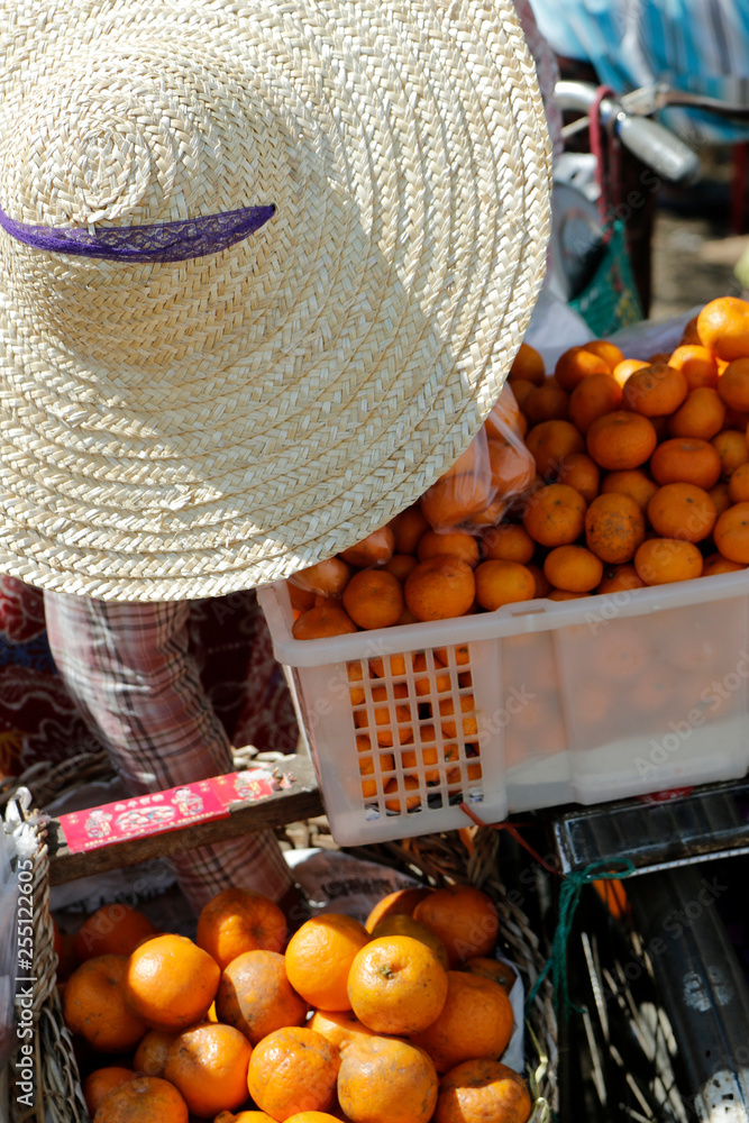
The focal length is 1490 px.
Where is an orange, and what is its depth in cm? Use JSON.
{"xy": [468, 1022], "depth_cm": 106.1}
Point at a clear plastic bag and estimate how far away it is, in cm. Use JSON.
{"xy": [483, 475], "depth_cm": 106.0}
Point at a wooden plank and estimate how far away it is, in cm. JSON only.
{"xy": [195, 832], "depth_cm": 111.1}
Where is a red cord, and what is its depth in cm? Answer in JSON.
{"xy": [513, 833], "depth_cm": 112.5}
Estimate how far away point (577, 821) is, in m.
1.099
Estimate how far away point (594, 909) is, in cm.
132.2
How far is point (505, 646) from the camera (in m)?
1.026
